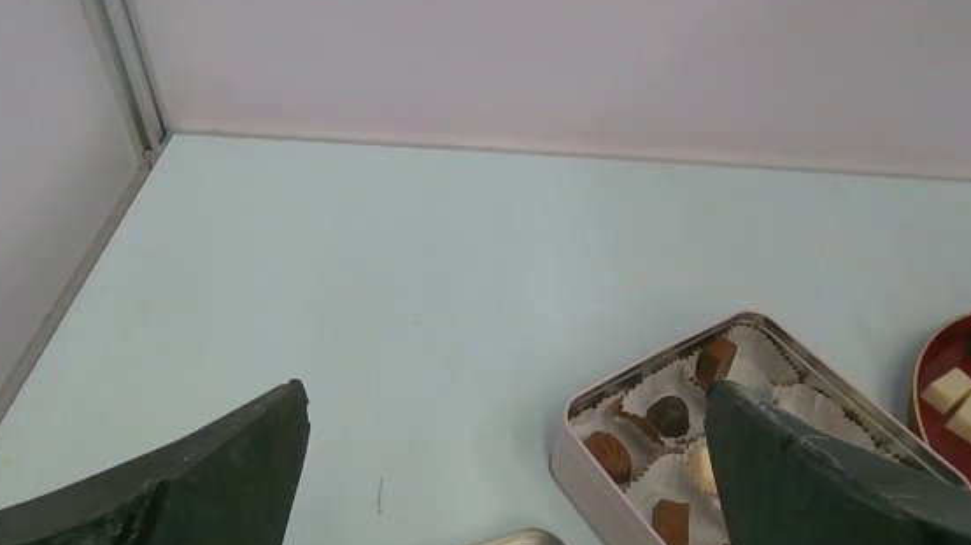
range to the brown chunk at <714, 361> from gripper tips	349 mm
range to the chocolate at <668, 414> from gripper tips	327 mm
